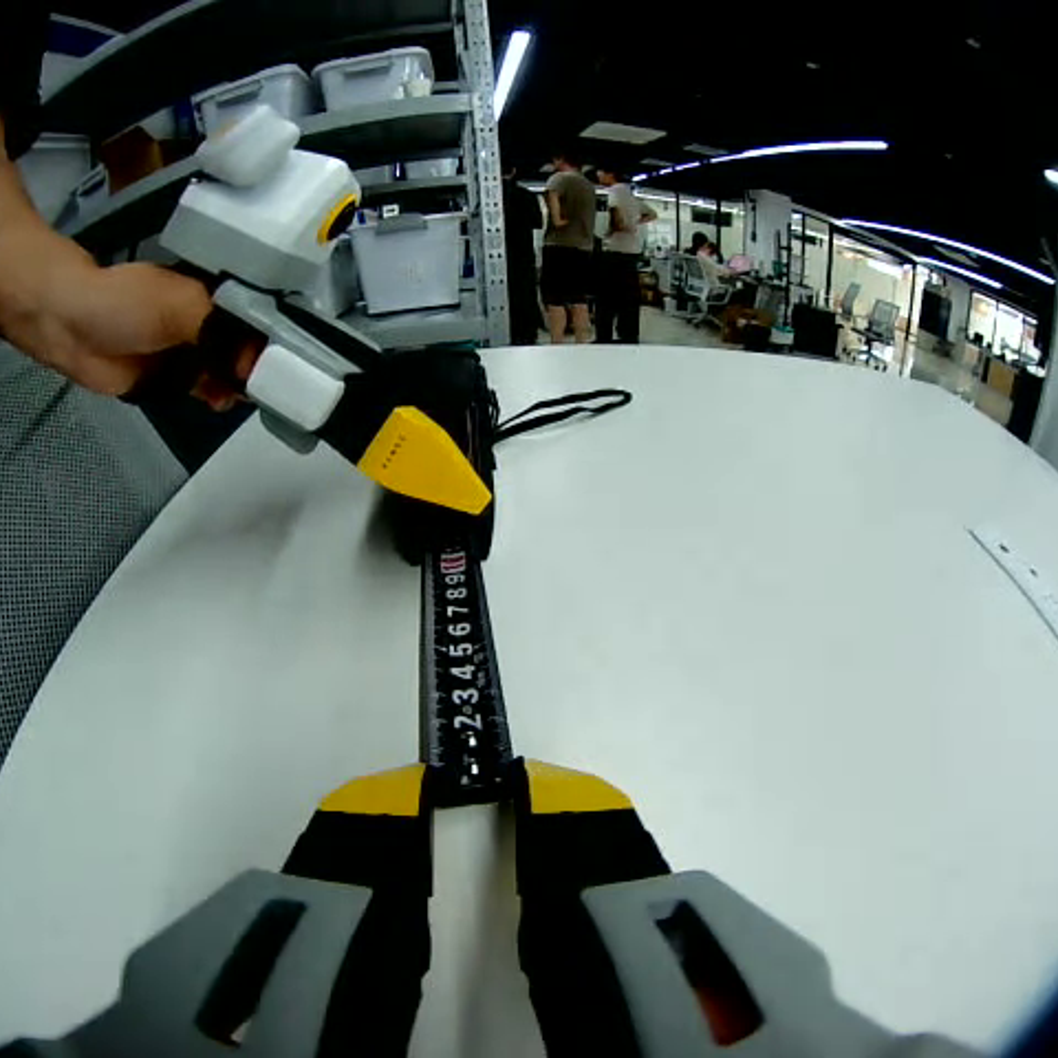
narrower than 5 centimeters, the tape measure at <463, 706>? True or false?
True.
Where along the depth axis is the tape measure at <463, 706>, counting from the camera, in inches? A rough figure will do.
Approx. 5 inches.
